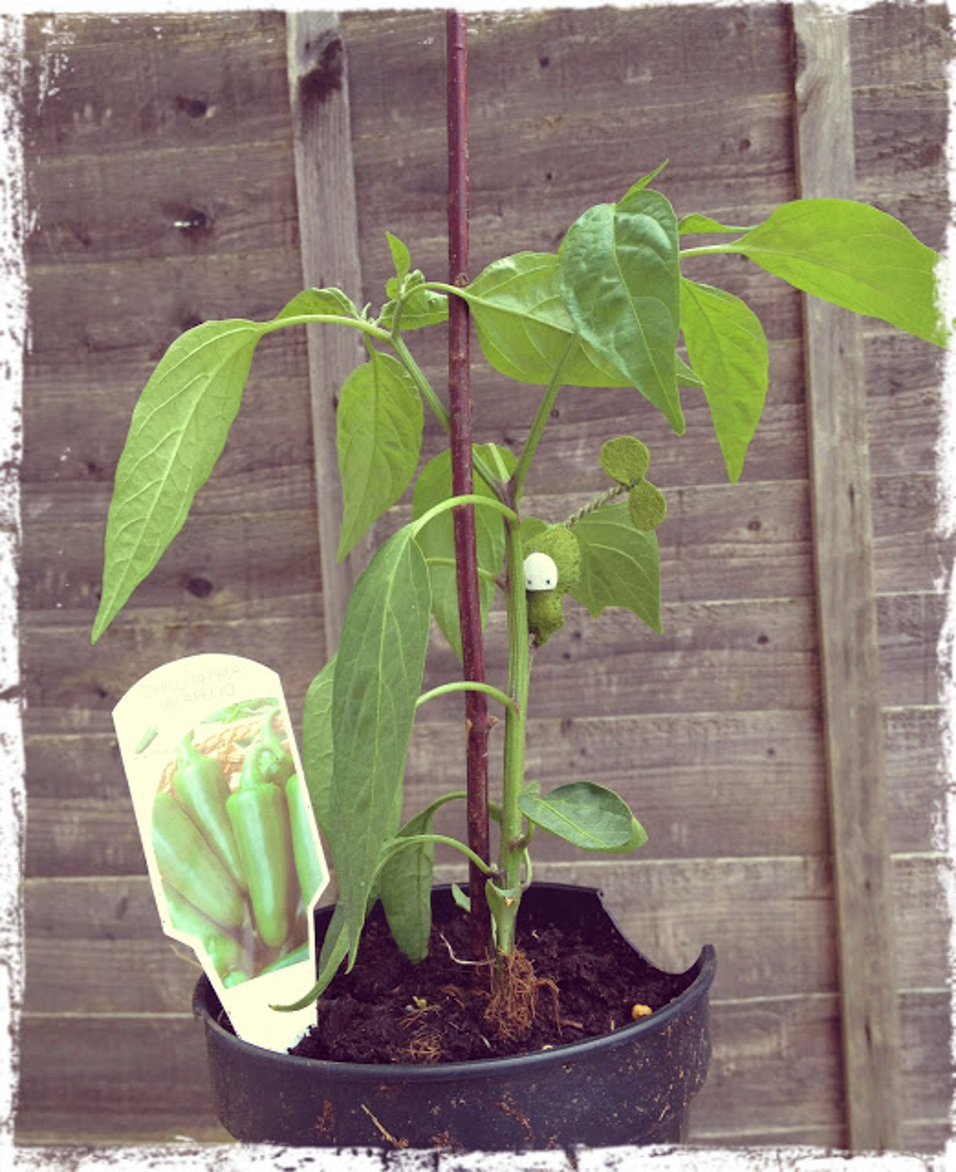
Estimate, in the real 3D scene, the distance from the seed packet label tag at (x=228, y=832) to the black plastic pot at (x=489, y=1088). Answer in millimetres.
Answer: about 127mm
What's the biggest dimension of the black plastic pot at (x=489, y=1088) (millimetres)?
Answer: about 159mm
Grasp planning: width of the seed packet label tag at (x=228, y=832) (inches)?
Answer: about 2.4in
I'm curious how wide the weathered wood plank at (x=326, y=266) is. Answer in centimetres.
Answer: about 3.7cm
